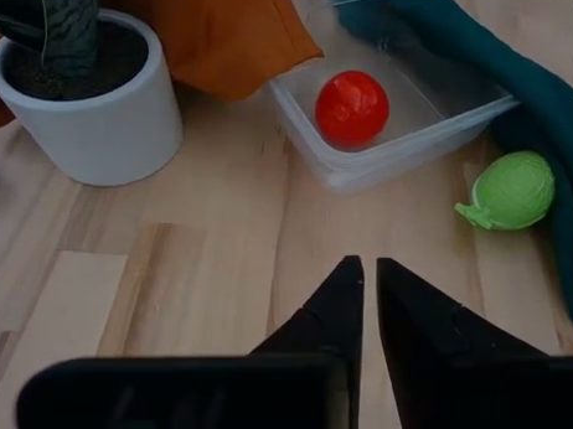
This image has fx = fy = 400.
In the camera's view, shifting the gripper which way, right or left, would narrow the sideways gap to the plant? left
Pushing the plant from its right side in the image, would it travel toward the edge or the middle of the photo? the edge
